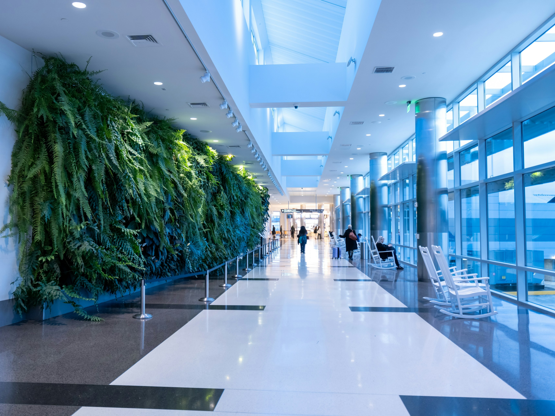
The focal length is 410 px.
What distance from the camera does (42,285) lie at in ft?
17.5

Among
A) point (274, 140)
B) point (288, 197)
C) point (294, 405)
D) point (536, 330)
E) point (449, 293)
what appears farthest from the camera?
point (288, 197)

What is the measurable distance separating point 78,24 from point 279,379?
449 cm

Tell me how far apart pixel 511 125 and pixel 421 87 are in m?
1.96

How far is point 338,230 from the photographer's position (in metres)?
36.2

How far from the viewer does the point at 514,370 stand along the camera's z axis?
12.8 ft

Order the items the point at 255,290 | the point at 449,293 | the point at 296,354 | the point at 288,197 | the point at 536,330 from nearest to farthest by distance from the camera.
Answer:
the point at 296,354
the point at 536,330
the point at 449,293
the point at 255,290
the point at 288,197

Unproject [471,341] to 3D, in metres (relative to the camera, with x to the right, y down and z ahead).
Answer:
(2.24, 1.55, 4.85)

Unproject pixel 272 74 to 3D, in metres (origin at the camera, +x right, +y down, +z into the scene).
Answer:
(-0.13, -3.26, 10.10)

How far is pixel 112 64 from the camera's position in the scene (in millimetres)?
5970

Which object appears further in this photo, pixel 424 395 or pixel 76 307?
pixel 76 307

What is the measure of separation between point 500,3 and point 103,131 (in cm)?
563

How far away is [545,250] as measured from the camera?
6851 millimetres

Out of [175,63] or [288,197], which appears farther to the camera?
[288,197]

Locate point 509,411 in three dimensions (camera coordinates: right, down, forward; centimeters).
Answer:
(166, 145, 302)

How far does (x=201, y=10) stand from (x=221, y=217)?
22.7ft

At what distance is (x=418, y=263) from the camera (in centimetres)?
1049

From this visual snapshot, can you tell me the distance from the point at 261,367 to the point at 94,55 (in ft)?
15.4

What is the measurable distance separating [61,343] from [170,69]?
4009 mm

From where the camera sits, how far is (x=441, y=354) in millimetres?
4337

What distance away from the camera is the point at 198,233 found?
9.18 metres

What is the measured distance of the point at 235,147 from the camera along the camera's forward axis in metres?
12.1
